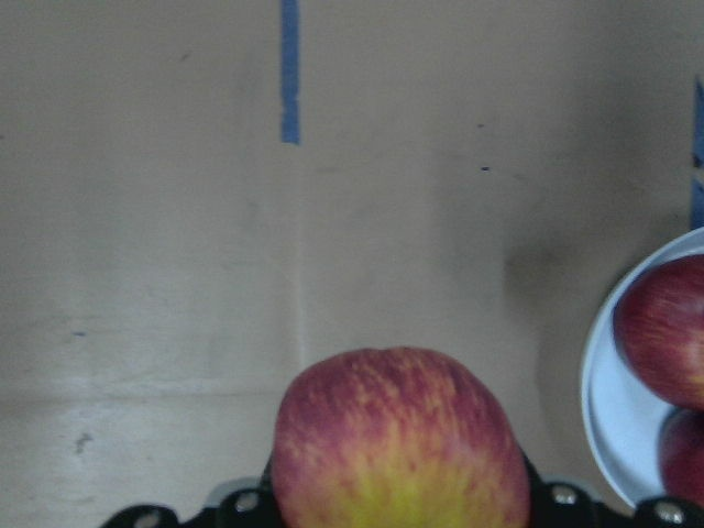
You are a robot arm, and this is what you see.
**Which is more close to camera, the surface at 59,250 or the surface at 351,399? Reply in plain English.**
The surface at 351,399, it seems.

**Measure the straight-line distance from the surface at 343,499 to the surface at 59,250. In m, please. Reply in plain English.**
My estimate is 0.239m.

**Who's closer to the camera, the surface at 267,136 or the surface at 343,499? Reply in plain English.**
That would be the surface at 343,499.

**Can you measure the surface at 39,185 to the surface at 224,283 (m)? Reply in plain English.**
I'd say 0.111m.

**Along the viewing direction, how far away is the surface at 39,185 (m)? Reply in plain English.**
Maybe 0.273m.

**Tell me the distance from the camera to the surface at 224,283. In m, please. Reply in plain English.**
About 0.283m.

